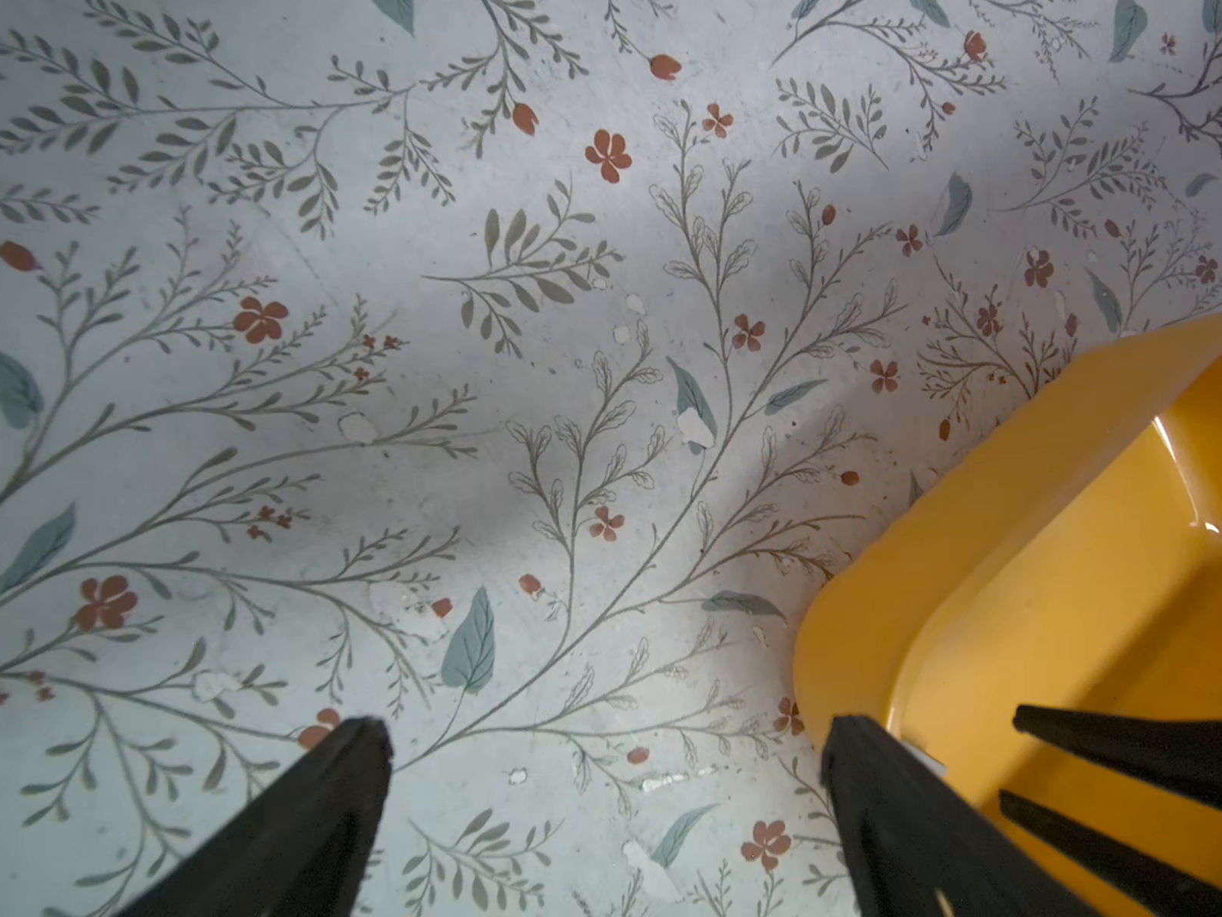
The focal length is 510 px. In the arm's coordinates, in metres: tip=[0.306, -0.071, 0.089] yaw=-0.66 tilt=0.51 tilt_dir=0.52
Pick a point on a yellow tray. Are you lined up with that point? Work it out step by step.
Yellow tray: pixel (1142, 562)
Spot straight below the gripper: (577, 602)
Gap right in the picture ≈ 0.266 m
Gap up in the picture ≈ 0.003 m
Picture right, in the arm's axes = (cos(yaw), sin(yaw)) = (cos(-0.66), sin(-0.66)) = (0.790, -0.613)
Picture up, in the arm's axes = (-sin(yaw), cos(yaw)) = (0.613, 0.790)
Move = gap right · picture right + gap up · picture up = 0.266 · (0.790, -0.613) + 0.003 · (0.613, 0.790) = (0.212, -0.161) m
New position = tip + move = (0.306, -0.071) + (0.212, -0.161) = (0.518, -0.232) m
Length of the move = √(0.212² + (-0.161)²) = 0.266 m
Lined up (within 0.02 m)? 0.266 ≥ 0.02, so no
